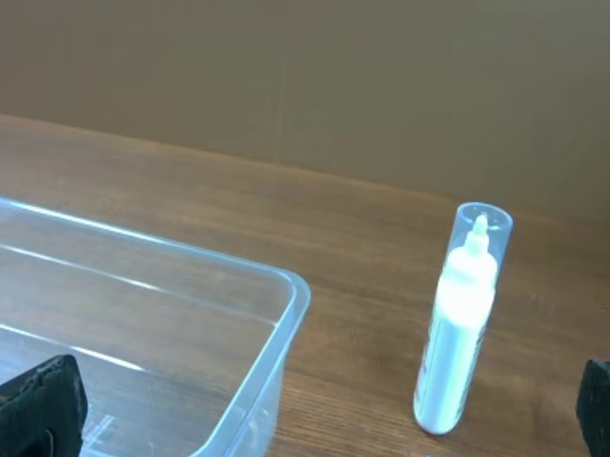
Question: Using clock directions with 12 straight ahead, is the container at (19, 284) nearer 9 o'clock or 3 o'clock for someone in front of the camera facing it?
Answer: 3 o'clock

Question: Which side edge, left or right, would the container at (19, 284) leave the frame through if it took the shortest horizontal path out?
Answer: left

